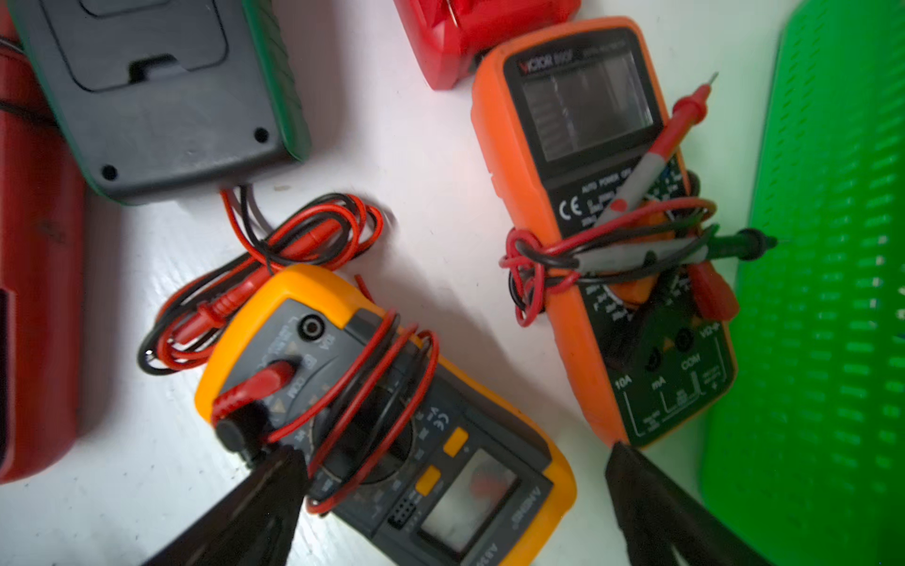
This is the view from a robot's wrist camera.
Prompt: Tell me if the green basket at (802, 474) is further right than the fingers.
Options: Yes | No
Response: Yes

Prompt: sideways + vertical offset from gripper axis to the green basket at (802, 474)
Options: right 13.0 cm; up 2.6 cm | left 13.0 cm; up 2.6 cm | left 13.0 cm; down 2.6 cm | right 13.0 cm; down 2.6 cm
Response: right 13.0 cm; down 2.6 cm

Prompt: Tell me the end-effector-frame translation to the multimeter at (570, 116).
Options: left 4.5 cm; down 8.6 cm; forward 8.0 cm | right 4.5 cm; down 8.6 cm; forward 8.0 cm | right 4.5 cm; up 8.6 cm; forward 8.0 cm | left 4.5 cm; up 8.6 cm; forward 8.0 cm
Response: right 4.5 cm; up 8.6 cm; forward 8.0 cm

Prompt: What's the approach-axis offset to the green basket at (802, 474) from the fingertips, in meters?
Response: 0.014 m

